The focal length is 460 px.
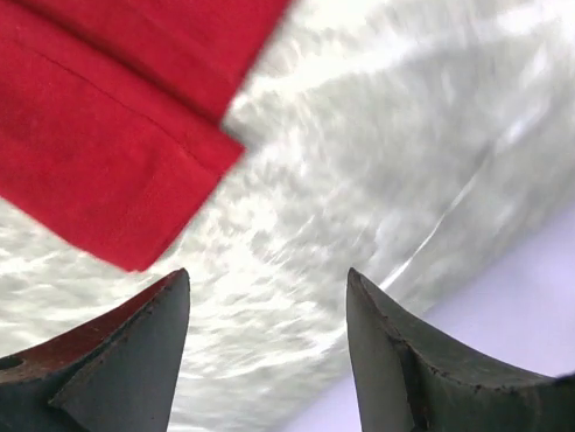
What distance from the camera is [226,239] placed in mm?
260

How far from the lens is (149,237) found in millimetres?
256

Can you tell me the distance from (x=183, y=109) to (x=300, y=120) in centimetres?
5.5

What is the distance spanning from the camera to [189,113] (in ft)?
0.711

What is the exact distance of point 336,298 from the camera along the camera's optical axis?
28.7cm

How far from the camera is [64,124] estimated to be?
0.216 meters

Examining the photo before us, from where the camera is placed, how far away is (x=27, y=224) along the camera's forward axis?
9.86 inches

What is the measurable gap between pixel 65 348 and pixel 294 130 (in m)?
0.161

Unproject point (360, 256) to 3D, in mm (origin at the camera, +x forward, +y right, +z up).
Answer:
(269, 43, -24)

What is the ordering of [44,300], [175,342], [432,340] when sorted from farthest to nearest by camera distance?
[44,300] → [175,342] → [432,340]

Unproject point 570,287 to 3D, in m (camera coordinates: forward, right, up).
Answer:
(0.250, 0.155, -0.039)

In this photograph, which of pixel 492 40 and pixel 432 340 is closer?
pixel 432 340

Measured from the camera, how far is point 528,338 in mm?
255

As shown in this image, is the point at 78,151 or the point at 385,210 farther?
the point at 385,210

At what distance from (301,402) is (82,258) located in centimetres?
19.5

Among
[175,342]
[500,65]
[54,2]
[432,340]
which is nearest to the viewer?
[432,340]

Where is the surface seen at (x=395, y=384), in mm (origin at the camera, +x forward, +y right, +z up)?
(82, 20, -31)

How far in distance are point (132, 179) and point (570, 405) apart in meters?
0.226

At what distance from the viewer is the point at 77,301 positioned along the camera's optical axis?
0.284 meters

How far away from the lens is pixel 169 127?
0.220m

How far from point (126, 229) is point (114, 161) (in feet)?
0.137

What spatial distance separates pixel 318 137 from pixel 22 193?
15.6cm

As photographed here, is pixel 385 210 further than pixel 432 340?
Yes
